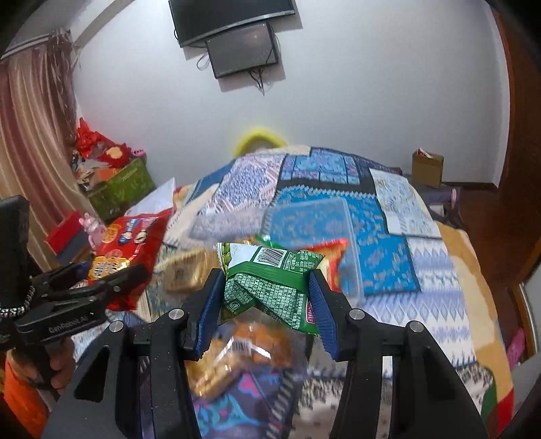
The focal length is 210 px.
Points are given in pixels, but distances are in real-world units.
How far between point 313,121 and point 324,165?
2.748 ft

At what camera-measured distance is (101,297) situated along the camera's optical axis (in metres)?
0.10

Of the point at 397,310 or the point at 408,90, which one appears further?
the point at 408,90

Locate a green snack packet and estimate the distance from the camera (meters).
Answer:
[271, 287], 0.108 meters

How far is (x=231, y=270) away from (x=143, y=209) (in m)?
0.97

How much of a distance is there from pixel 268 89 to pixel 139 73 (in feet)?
3.27

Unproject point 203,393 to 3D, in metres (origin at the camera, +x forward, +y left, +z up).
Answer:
(0.156, 0.063, -0.175)

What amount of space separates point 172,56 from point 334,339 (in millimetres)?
1611

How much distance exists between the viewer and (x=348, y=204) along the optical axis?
0.39m

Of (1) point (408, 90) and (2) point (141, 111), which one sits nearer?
(1) point (408, 90)

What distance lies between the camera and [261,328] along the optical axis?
0.658 feet

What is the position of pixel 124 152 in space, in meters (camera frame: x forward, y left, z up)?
(1.333, 1.115, 0.571)

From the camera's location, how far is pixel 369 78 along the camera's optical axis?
89.8 cm

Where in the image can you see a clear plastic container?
[324, 232]

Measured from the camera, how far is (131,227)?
181 millimetres

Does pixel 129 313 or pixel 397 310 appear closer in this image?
pixel 397 310

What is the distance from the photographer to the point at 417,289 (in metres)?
0.21

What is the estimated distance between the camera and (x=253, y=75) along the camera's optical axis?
101.7 cm

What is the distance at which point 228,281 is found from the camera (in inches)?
4.43
